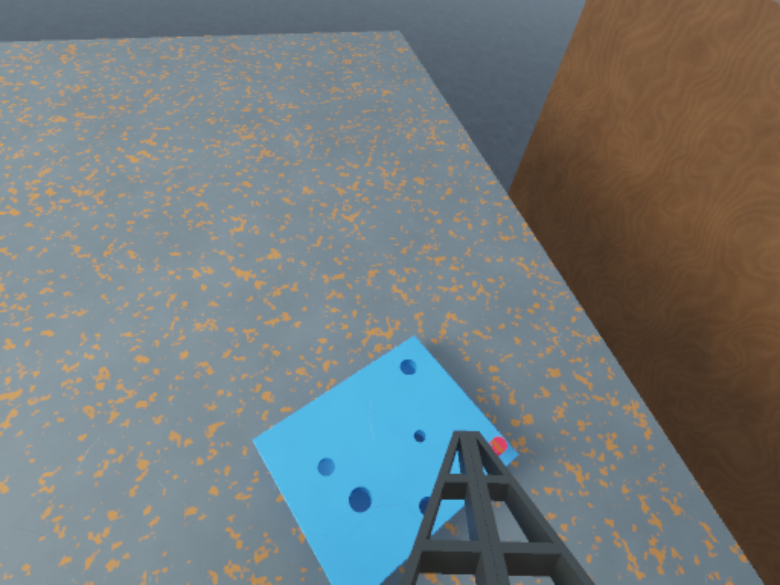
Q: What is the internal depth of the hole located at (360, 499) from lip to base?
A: around 1cm
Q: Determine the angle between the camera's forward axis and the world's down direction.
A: around 36°
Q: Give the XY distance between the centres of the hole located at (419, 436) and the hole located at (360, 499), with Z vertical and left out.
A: around 5cm
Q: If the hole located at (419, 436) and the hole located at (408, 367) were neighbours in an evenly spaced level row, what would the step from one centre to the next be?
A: around 4cm
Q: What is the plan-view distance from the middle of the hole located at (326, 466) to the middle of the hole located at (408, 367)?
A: around 8cm
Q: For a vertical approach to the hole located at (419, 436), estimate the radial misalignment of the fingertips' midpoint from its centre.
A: around 3cm
